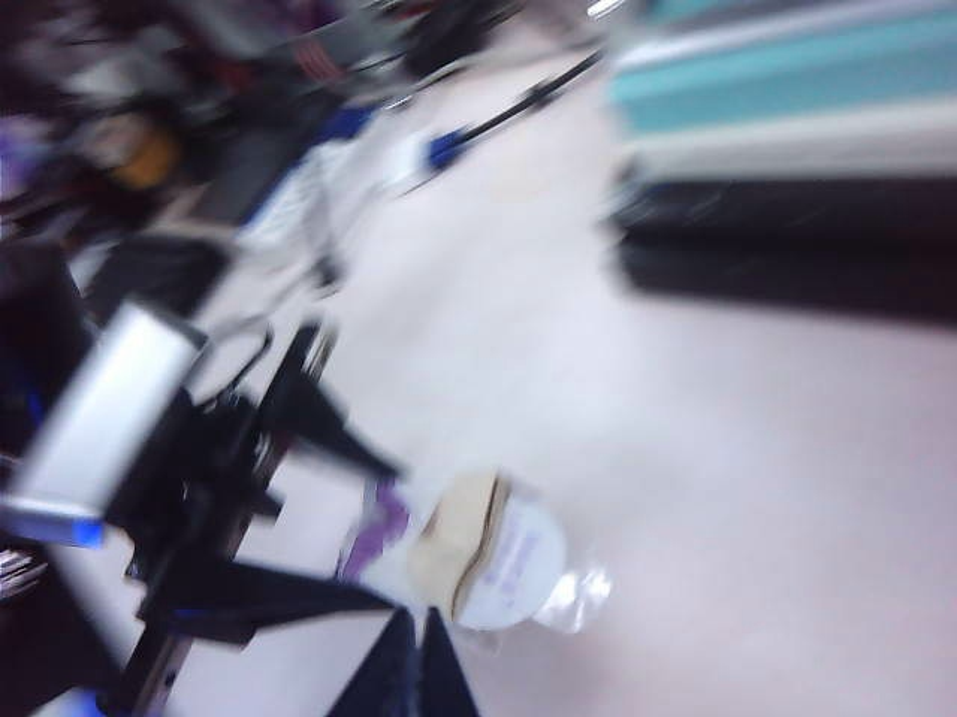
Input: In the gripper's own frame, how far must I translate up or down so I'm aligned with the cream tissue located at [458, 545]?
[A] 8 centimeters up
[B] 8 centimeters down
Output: B
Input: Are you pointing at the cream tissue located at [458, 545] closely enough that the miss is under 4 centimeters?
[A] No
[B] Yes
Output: A
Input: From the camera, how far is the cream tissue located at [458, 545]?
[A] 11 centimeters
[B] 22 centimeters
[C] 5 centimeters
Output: B
